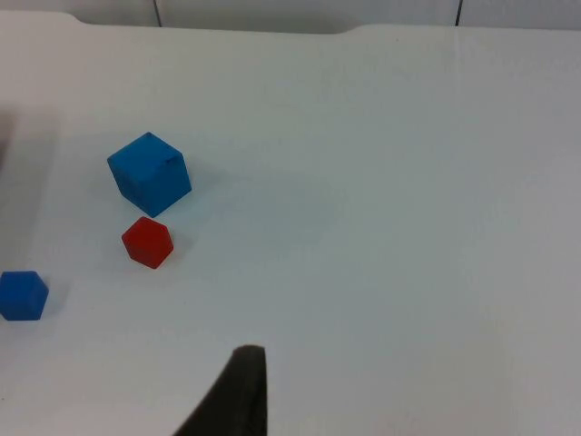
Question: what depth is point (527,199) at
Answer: It's 51.8 cm away.

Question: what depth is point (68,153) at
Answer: It's 58.7 cm away.

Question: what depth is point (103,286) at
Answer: It's 47.5 cm away.

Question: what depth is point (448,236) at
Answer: It's 49.4 cm away.

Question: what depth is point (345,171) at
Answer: It's 55.3 cm away.

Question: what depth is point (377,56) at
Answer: It's 67.9 cm away.

